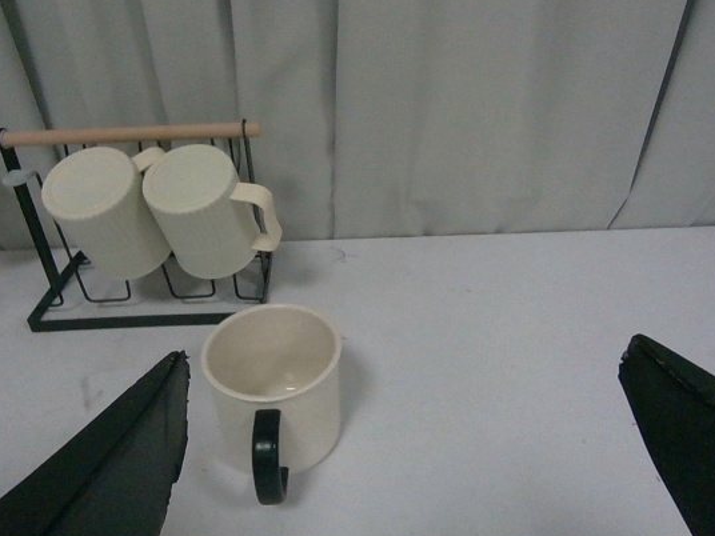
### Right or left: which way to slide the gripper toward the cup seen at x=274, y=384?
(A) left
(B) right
(A)

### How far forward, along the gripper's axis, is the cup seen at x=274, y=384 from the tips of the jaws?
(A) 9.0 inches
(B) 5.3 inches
(A)

